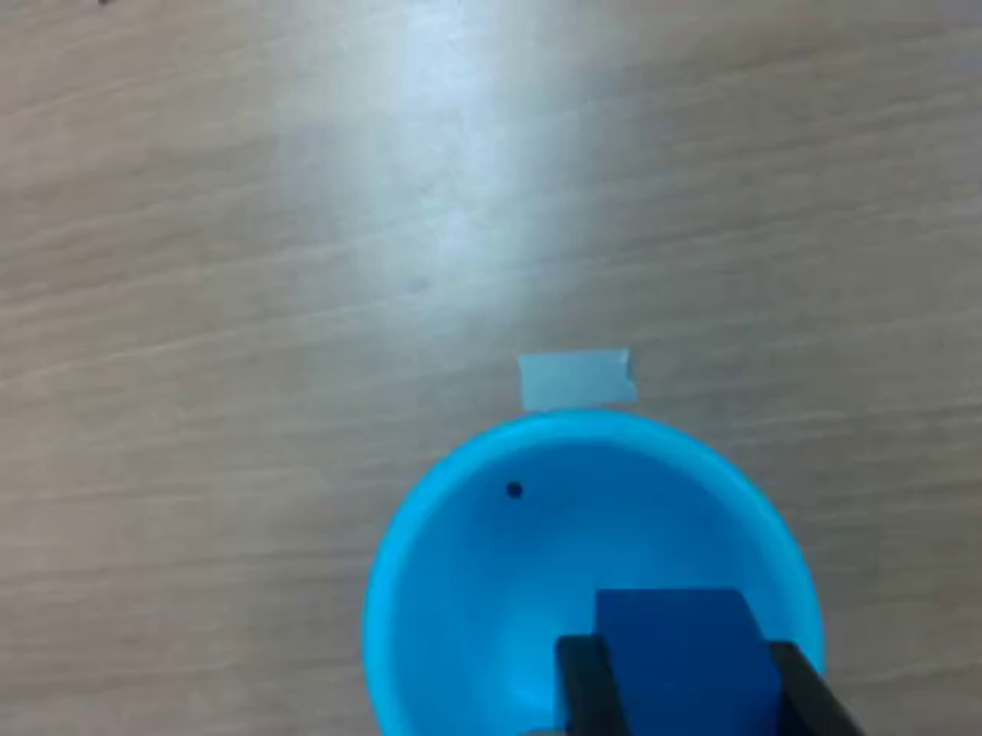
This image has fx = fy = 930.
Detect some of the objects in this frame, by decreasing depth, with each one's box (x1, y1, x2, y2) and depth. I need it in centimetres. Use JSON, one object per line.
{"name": "light blue tape piece", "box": [519, 348, 637, 411], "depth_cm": 28.0}
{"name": "blue bowl", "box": [364, 411, 822, 736], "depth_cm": 27.3}

